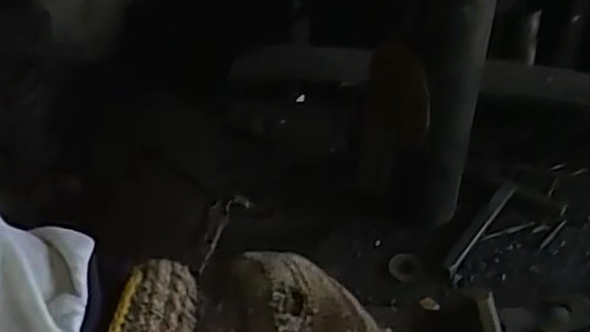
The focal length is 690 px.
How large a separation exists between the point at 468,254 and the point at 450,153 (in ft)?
0.261

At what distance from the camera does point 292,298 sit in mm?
279

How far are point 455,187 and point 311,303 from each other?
0.266 meters

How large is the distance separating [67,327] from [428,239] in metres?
0.329

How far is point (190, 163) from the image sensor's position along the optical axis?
1.941 m

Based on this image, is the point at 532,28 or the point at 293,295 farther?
the point at 532,28

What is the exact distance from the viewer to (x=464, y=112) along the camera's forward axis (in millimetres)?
468

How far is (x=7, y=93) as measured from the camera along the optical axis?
1.740 meters

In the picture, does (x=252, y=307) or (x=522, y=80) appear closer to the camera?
(x=252, y=307)

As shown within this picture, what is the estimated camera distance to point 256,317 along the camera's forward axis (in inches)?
10.78

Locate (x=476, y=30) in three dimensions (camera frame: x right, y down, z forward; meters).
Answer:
(0.114, -0.084, 0.427)

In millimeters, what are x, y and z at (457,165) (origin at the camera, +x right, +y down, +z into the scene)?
(119, -1, 500)

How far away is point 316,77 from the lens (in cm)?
55.2

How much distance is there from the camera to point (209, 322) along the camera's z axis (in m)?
0.273

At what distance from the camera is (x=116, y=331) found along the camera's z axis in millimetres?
252

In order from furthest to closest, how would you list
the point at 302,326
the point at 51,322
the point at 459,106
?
the point at 459,106, the point at 302,326, the point at 51,322

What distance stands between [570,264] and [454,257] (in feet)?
0.304

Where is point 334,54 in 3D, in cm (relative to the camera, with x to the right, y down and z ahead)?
(3.2, -9.0, 55.0)

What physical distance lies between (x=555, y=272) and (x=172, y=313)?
1.139ft

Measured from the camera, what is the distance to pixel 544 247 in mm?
530

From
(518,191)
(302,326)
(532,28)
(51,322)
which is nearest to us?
(51,322)

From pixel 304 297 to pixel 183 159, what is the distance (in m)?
1.687

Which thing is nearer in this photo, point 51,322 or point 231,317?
point 51,322
